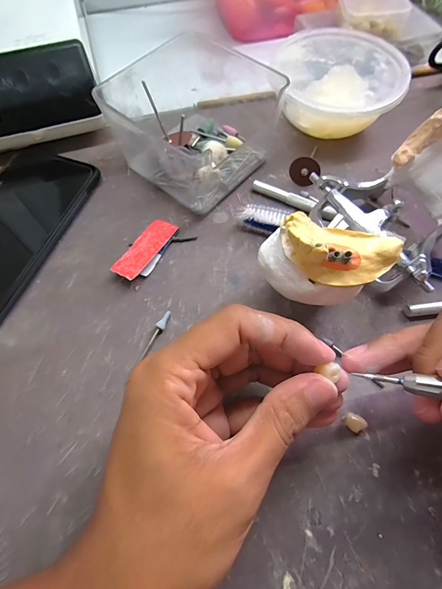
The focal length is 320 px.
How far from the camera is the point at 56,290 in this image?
218mm

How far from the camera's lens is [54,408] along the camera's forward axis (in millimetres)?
186

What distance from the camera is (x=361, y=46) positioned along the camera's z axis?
0.869 feet

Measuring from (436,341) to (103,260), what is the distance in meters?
0.199

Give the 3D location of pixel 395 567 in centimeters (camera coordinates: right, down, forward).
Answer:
(8.4, 13.1, 15.4)

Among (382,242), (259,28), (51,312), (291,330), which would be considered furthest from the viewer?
(259,28)

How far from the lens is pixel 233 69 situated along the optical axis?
0.231 meters

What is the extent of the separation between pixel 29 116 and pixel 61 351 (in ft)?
0.584

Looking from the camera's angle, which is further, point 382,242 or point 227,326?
point 382,242

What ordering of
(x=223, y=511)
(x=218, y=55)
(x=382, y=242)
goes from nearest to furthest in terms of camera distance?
(x=223, y=511)
(x=382, y=242)
(x=218, y=55)

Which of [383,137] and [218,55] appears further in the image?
[383,137]

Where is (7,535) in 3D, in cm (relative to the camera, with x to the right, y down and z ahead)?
(-10.6, 12.0, 16.0)

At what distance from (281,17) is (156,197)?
0.841 feet

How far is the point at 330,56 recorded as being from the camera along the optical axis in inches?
10.18

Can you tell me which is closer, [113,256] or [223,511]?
[223,511]

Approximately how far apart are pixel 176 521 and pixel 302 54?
0.319m

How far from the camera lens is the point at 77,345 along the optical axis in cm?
20.2

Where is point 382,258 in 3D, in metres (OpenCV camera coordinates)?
(0.077, -0.017, 0.153)

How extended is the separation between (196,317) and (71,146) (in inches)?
7.37

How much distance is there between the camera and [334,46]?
26.4 centimetres

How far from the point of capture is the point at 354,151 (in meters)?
0.268

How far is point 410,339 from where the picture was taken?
0.139 m

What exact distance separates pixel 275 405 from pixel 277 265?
2.75 inches
